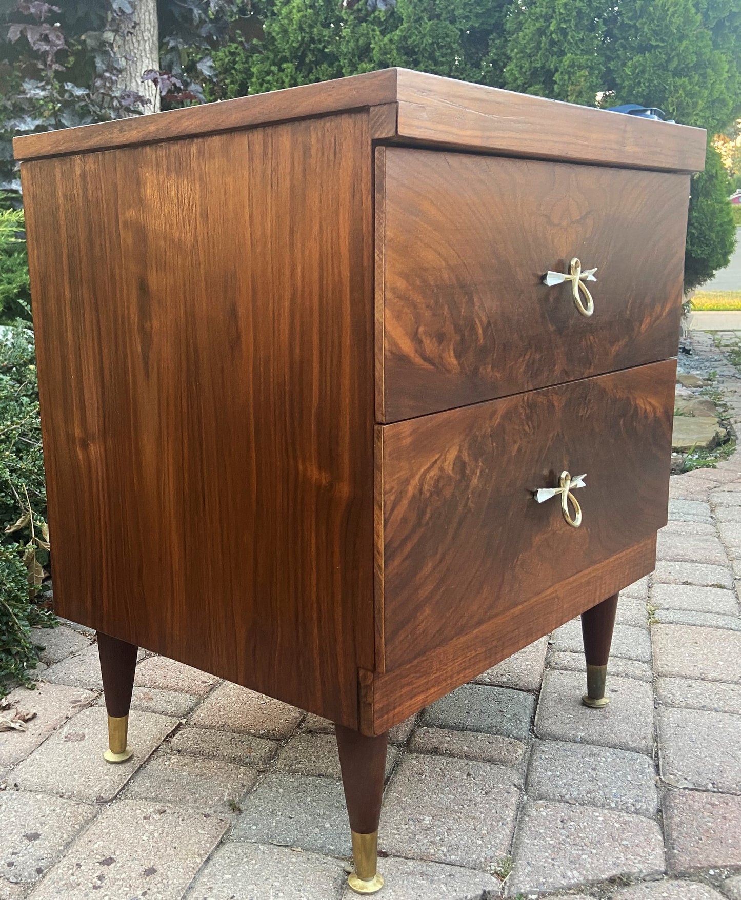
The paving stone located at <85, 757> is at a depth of 49.8 inches.
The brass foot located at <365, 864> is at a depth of 41.2 inches.
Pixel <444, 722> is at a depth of 52.6 inches.
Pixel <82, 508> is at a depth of 45.2 inches.
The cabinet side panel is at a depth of 40.3 inches.
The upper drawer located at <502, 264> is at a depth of 39.2 inches.
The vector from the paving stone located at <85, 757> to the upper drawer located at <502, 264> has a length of 24.7 inches.
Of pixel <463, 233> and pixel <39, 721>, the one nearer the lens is pixel <463, 233>.
